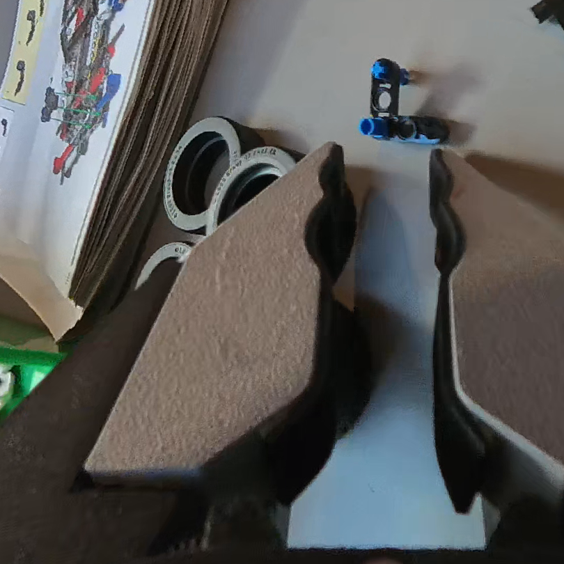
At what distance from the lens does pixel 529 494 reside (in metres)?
0.066

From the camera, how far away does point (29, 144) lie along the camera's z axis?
0.316 metres

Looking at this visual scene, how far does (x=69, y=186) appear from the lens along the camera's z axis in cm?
25.3

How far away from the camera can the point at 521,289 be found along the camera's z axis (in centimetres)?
8.4

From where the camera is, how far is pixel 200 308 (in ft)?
0.297

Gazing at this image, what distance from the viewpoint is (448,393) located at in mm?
74
